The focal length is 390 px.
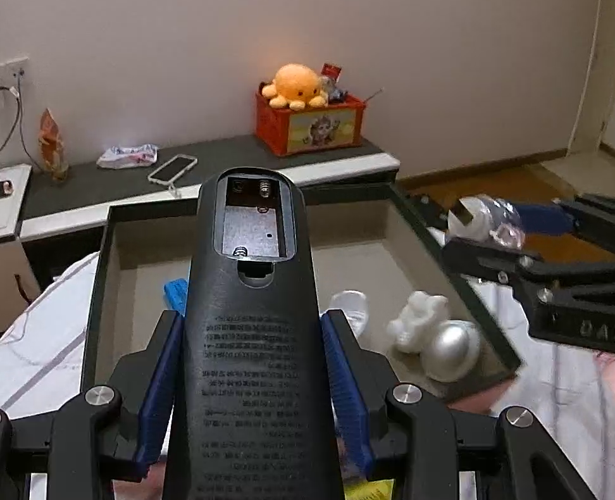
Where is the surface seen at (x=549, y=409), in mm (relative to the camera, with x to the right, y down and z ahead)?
(204, 132, 258)

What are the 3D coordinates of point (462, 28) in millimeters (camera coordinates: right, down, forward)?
(762, -990, 1500)

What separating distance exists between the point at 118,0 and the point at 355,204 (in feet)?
3.29

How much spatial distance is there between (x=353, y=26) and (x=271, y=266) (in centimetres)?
142.6

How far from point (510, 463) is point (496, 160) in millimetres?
2516

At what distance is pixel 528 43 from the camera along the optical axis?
1.75m

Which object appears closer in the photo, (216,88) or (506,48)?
(216,88)

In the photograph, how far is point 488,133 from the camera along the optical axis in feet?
6.62

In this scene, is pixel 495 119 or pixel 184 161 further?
pixel 495 119

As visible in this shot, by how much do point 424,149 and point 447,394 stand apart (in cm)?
179.3

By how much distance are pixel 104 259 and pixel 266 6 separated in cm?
113.8

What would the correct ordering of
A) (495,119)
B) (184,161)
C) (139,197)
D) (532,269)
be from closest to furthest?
(532,269)
(139,197)
(184,161)
(495,119)

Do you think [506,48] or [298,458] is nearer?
[298,458]

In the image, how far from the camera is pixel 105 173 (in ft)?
3.45

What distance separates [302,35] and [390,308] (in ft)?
3.87

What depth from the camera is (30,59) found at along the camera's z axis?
82.5cm

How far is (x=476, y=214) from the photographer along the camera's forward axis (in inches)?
6.95

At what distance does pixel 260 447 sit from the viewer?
83mm

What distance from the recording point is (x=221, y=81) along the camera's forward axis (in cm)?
118.3

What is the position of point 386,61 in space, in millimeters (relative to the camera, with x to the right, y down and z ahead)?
(344, -751, 1432)

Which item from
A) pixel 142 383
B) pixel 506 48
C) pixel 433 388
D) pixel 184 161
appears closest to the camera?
pixel 142 383

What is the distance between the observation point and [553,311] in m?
0.12

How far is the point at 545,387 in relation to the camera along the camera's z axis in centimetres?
27.4
